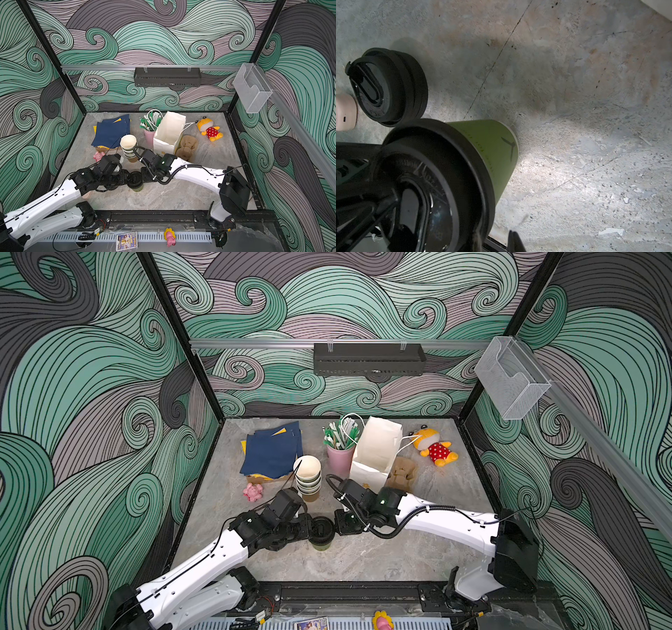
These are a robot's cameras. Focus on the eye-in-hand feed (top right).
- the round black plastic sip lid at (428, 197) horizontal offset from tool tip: Left: 3 centimeters
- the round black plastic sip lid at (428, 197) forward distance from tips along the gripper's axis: 1 centimeter
